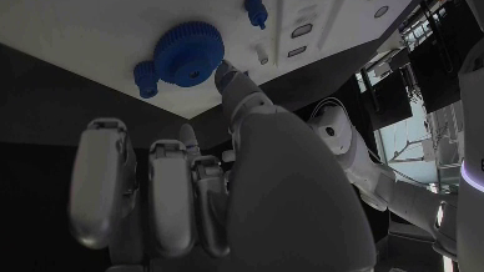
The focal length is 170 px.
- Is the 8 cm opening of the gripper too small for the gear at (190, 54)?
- no
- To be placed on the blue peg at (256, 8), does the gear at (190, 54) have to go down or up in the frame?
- up
